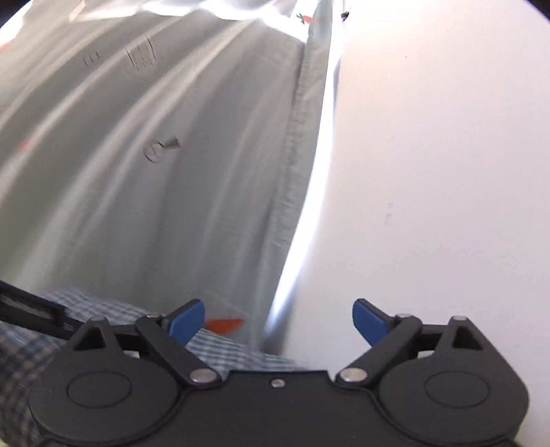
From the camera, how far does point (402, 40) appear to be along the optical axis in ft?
0.818

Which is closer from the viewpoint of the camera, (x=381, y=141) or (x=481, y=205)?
(x=481, y=205)

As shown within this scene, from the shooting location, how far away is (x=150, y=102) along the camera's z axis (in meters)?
0.312

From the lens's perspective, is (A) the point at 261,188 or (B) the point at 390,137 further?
(A) the point at 261,188

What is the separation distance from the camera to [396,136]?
0.259 meters

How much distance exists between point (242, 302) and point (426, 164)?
30.1 centimetres

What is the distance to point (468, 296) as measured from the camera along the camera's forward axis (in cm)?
15.5

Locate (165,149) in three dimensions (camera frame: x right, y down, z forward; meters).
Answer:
(-0.163, -0.126, 0.322)

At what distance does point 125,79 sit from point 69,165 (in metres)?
0.163

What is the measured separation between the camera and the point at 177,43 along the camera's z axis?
0.321 meters

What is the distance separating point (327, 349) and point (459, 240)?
208mm

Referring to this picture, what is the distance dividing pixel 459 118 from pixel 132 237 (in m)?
0.412

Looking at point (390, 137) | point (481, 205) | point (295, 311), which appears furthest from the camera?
point (295, 311)

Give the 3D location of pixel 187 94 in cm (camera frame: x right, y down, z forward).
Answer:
(-14.2, -22.0, 32.8)

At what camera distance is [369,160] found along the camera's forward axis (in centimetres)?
30.5

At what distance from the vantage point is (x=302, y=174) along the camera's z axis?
1.285 ft

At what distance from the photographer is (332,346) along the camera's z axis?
0.292 meters

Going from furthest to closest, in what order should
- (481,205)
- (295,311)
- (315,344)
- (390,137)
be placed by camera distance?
1. (295,311)
2. (315,344)
3. (390,137)
4. (481,205)

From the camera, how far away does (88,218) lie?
0.290m

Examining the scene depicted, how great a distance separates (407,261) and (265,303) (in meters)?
0.230

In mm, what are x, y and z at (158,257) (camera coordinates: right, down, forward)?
(-170, 25, 329)

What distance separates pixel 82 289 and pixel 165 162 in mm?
226

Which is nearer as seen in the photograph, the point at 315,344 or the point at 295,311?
the point at 315,344
